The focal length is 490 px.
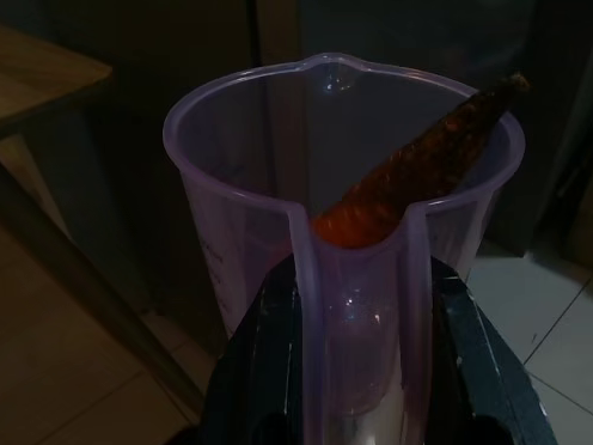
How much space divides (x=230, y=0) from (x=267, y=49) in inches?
2.05

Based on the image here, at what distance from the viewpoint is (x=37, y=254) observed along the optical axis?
51.4 centimetres

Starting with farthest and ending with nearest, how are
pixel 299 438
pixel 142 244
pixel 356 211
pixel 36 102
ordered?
1. pixel 142 244
2. pixel 36 102
3. pixel 356 211
4. pixel 299 438

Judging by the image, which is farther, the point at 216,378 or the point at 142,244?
the point at 142,244

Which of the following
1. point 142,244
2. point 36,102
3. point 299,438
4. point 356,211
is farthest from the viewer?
point 142,244

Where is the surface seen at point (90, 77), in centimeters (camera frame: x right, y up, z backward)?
(-18.7, 13.3, -45.2)

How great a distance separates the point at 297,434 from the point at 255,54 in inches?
15.97

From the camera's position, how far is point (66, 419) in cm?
89.7

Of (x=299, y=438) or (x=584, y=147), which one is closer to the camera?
(x=299, y=438)

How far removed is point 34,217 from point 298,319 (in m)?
0.500

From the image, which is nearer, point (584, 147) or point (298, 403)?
point (298, 403)

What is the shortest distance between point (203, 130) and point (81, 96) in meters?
0.350

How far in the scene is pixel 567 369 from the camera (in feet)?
2.976

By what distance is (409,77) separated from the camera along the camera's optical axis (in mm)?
155

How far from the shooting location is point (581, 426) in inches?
32.52

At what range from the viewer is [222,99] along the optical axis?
0.151 metres

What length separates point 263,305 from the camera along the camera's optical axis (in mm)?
79

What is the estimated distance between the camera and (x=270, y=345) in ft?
0.239

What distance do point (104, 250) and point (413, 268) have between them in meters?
0.891

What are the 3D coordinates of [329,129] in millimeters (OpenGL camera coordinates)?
(12, 34, -175)

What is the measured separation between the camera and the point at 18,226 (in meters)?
0.493

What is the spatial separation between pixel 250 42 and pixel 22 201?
276mm

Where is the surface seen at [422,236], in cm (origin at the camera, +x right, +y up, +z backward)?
(2.3, -0.2, -8.7)
